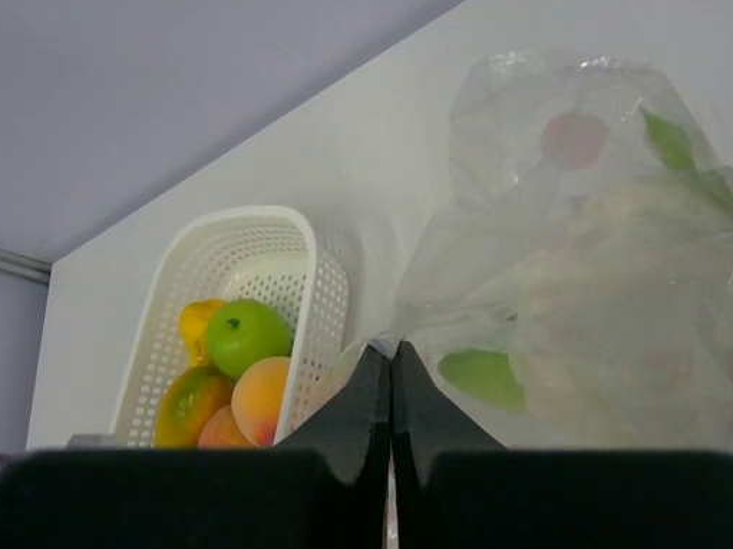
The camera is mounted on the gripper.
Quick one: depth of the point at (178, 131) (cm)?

75.8cm.

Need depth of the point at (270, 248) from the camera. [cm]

61.9cm.

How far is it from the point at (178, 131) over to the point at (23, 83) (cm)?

17.6cm.

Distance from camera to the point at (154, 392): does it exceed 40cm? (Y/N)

Y.

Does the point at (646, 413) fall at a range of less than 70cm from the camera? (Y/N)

Y.

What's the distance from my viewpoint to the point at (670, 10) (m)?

0.460m.

